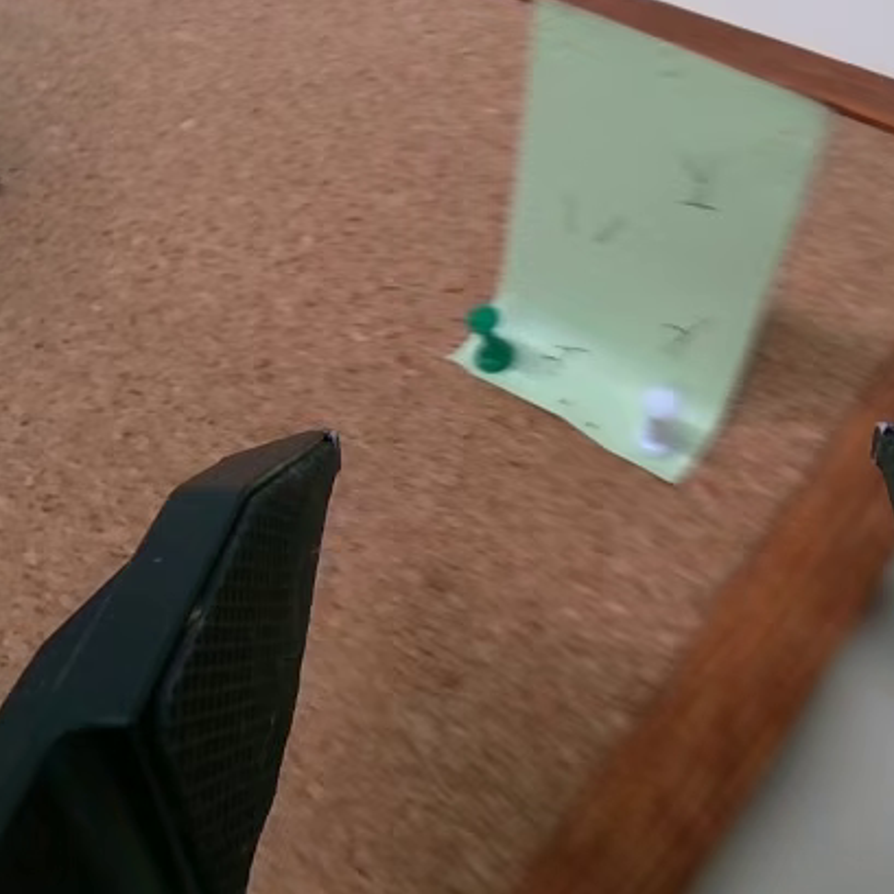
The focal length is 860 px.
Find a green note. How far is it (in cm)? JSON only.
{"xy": [667, 165], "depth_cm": 14.4}
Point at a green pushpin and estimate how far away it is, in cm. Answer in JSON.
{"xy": [497, 350], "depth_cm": 17.0}
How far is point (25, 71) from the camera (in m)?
0.251
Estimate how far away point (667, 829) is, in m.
0.117
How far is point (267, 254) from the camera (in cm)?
19.5
